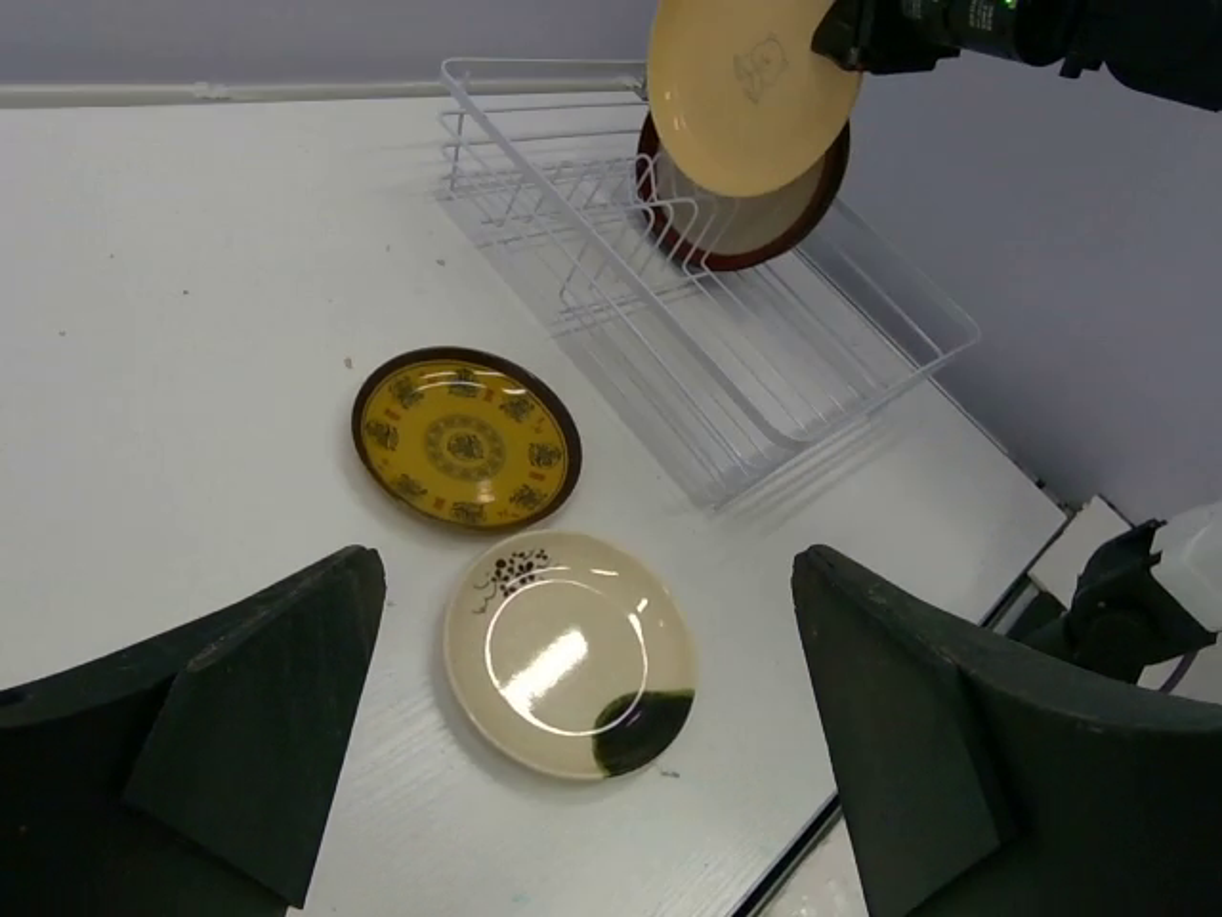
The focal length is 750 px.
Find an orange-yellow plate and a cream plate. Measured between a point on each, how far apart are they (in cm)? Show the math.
Orange-yellow plate: pixel (461, 434), depth ≈ 50.1 cm
Cream plate: pixel (569, 660), depth ≈ 43.6 cm
Offset in the image plane ≈ 15.5 cm
Depth offset = 50.1 − 43.6 = 6.5 cm
Straight-line distance = √(offset in the image plane² + depth offset²) = √(15.5² + 6.5²) = 16.8 cm
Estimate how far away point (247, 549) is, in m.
0.402
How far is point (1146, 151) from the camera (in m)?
0.640
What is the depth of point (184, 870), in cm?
8.2
